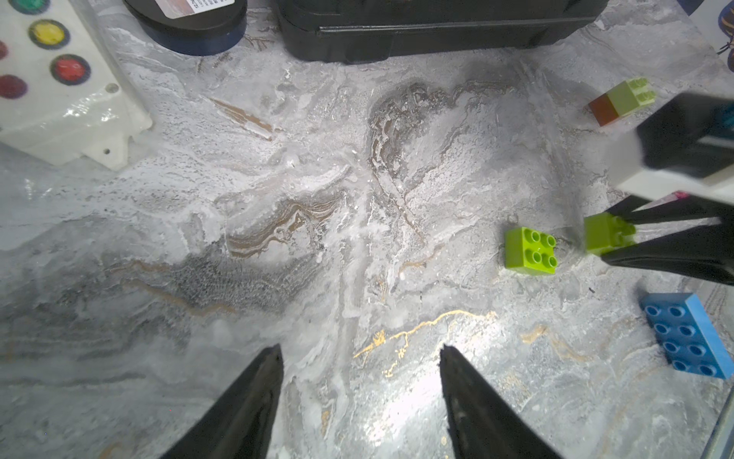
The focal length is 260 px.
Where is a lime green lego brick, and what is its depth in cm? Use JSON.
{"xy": [528, 244], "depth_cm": 20.8}
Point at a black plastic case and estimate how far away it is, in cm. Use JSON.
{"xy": [332, 31], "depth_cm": 18.3}
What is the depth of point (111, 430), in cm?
12.9
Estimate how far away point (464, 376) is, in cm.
8.0
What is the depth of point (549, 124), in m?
0.282
